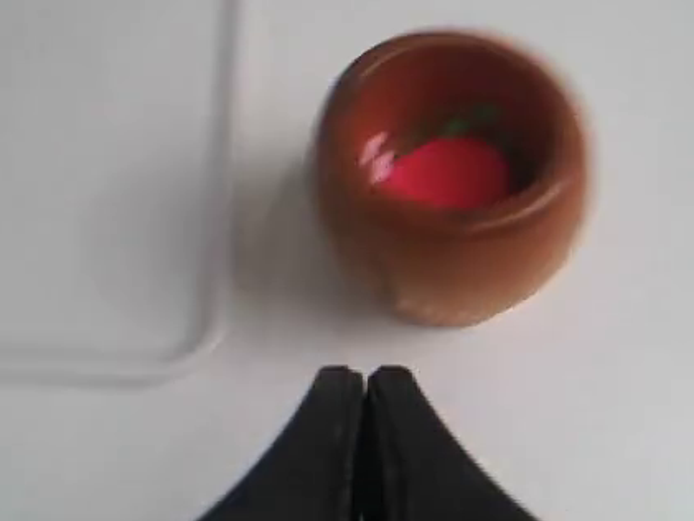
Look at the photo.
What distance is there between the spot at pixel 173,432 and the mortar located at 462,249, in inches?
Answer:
Around 6.2 inches
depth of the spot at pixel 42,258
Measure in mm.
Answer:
Around 378 millimeters
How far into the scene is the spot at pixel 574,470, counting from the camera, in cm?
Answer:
Around 33.7 centimeters
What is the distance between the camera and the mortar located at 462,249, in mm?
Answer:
Around 263 millimeters
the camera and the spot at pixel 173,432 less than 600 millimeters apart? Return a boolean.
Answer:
True
